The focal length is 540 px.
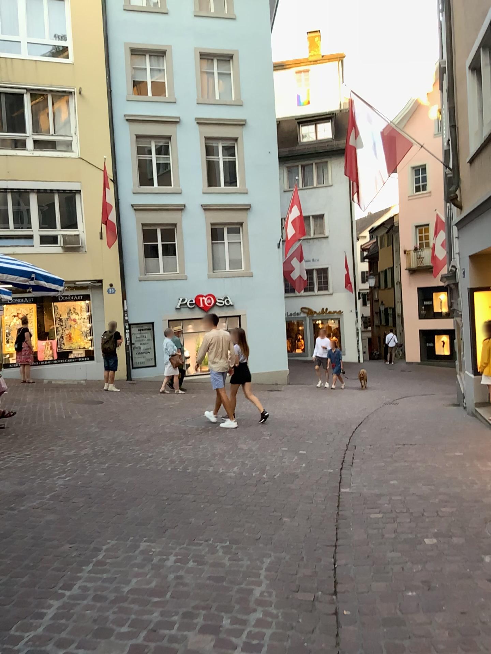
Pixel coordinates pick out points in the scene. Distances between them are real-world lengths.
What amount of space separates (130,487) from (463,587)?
2.77 metres

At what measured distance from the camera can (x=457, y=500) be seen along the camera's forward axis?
423cm

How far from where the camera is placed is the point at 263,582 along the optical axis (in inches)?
117

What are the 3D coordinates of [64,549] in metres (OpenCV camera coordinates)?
(-1.12, 1.42, 3.37)

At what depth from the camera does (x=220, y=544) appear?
3496 millimetres

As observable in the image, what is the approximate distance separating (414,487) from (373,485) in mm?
344

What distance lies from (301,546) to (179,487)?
4.92 ft

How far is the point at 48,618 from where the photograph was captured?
8.50 feet

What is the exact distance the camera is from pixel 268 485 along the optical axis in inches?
189

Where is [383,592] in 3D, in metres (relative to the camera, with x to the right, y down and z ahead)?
(0.73, 1.43, 2.85)

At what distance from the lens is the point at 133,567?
313 centimetres

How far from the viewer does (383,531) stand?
369cm

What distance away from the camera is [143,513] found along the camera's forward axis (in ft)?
13.2

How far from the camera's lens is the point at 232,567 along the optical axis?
3160 mm

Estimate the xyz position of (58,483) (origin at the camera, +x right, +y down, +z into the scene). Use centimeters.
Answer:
(-162, 142, 473)
